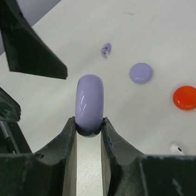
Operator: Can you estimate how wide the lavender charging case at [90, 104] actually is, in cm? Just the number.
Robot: 1.9
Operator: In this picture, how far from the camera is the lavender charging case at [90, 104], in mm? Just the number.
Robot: 121
